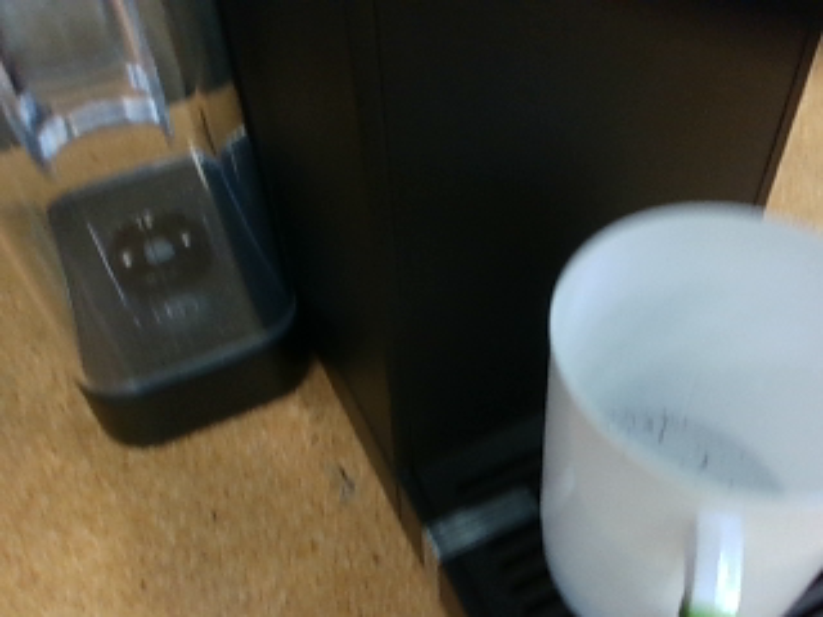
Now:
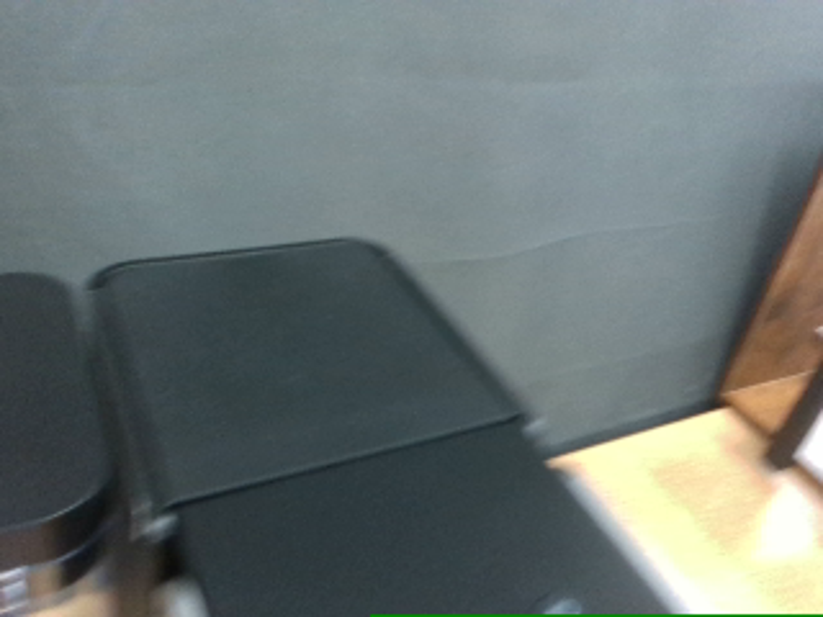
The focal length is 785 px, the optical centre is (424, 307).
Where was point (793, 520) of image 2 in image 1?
out of view
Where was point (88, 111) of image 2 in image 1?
out of view
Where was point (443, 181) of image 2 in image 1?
out of view
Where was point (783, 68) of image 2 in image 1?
out of view
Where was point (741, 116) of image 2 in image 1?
out of view
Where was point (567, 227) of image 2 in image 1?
out of view
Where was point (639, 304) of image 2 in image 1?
out of view
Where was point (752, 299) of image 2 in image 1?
out of view
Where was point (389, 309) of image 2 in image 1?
out of view
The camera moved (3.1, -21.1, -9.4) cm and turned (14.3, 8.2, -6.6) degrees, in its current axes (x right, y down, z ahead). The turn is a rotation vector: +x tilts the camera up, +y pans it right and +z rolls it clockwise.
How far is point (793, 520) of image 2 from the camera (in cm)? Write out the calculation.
In image 1: out of view, so can't triangulate
Depth by eye ~ 67.9 cm
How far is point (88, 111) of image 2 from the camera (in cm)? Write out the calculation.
In image 1: out of view, so can't triangulate
Depth by eye ~ 39.3 cm
